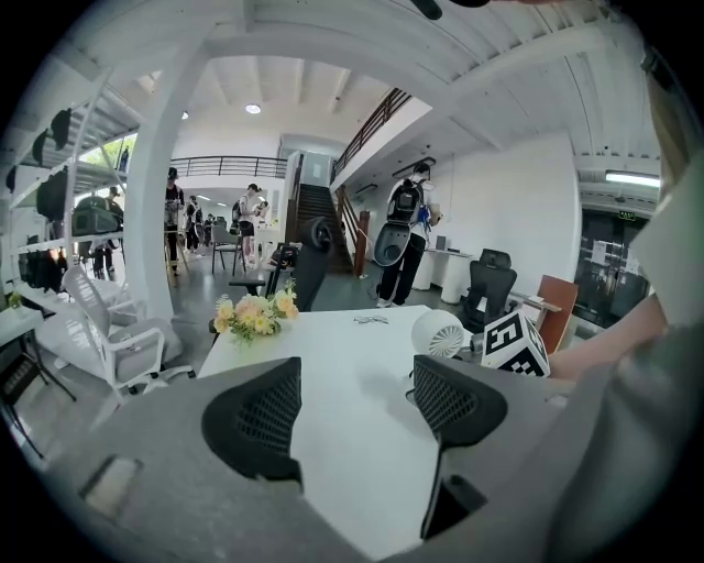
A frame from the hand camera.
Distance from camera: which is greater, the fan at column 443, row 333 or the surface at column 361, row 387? Between the fan at column 443, row 333 and the surface at column 361, row 387, the more distant from the lens is the surface at column 361, row 387.
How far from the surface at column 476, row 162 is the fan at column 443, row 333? The straight-line distance between the fan at column 443, row 333 and the surface at column 476, row 162 is 10.8 feet.
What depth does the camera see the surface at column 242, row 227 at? Measured from the camera, the surface at column 242, row 227 is 9.2 feet away.
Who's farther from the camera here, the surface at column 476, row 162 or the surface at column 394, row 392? In this photo, of the surface at column 476, row 162 and the surface at column 394, row 392, the more distant one is the surface at column 476, row 162.
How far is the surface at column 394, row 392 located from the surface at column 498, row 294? The Euclidean distance from the surface at column 394, row 392 to the surface at column 498, row 294 measures 6.0 feet.
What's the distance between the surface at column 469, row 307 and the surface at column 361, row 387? As the crow flies, the surface at column 469, row 307 to the surface at column 361, row 387 is 6.4 feet.
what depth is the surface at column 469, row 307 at The z-distance from the camera to the surface at column 469, row 307 is 5.7 feet.
